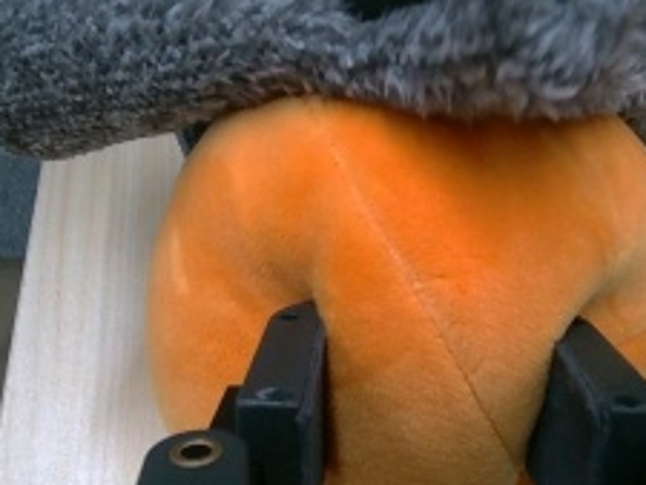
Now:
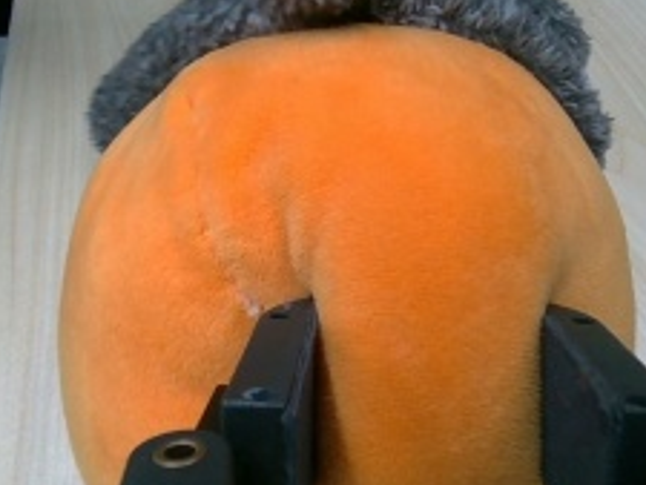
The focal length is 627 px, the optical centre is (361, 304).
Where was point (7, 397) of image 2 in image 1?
[49, 462]
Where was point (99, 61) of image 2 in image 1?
hidden
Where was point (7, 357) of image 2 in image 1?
[49, 418]
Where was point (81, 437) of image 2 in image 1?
out of view
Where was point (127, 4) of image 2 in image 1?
hidden
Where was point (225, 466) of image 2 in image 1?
on the gripper
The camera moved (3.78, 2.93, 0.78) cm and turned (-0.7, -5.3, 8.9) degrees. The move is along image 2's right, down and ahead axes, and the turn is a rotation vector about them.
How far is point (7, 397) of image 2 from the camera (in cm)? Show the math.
In image 1: (49, 462)
Lens distortion: small
Without the rotation = (49, 462) rotated by (0.7, 5.3, -8.9) degrees = (145, 488)
Parallax in x = 145 - 7 = 138 px
Pixels from centre = 145 - 361 = -216 px
Depth = (focal length × move right - pixels from centre × move ahead) / parallax = (627 × 3.78 - (-216) × 0.78) / 138 = (2370.06 - (-168.48)) / 138 = 2538.54 / 138 = 18.4 cm
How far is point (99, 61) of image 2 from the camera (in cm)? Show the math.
In image 1: hidden, so can't triangulate
Depth ≈ 28.4 cm
